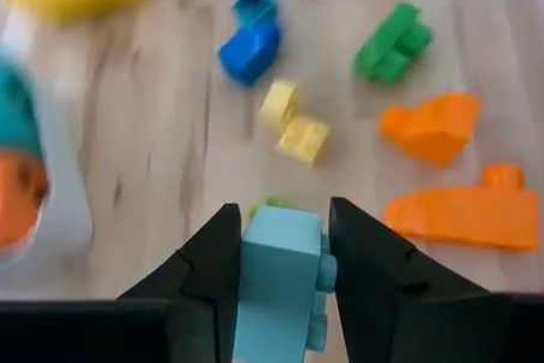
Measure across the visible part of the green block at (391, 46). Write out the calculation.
Physical size ≈ 3.9 cm
Edges: (374, 32), (411, 63)
Size in the image = √((411 - 374)² + (63 - 32)²) = 48 px
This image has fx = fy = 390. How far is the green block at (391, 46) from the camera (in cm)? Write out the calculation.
Distance from the camera = focal length · physical size / size in the image = 390 · 3.9 / 48 = 31.7 cm
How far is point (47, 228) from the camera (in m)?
0.289
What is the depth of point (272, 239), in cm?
9.3
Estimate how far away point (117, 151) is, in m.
0.376
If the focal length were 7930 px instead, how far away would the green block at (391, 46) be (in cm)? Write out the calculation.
Distance from the camera = focal length · physical size / size in the image = 7930 · 3.9 / 48 = 644.3 cm
